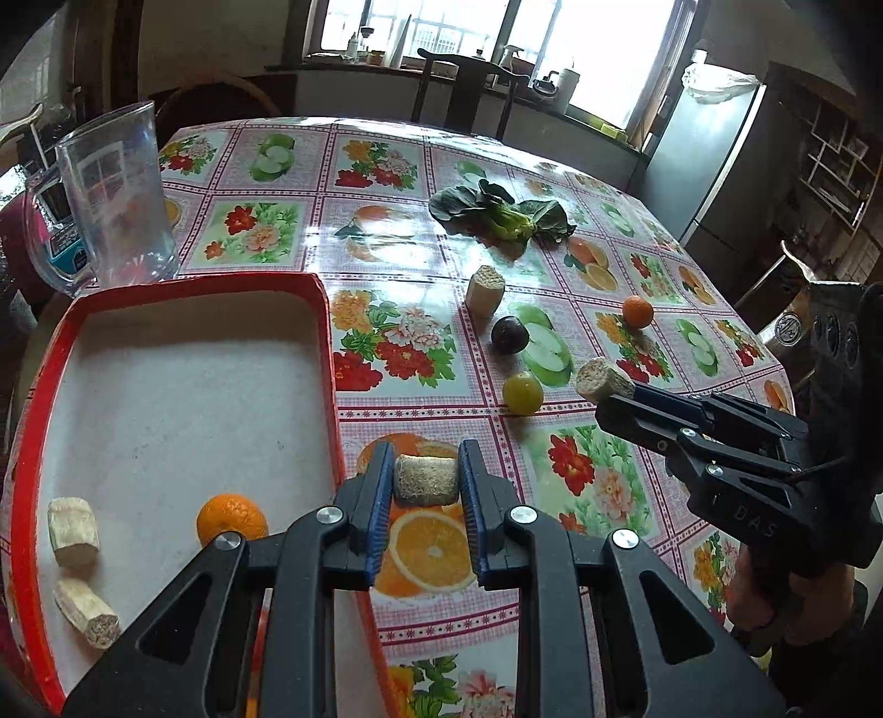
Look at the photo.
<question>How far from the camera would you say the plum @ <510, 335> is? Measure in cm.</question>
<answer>23.3 cm</answer>
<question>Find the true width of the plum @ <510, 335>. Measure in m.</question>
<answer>0.028 m</answer>
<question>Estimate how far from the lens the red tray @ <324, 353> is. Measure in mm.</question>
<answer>188 mm</answer>
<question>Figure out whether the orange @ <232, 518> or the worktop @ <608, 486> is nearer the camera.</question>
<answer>the orange</answer>
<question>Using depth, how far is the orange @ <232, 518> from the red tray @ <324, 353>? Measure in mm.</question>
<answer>105 mm</answer>
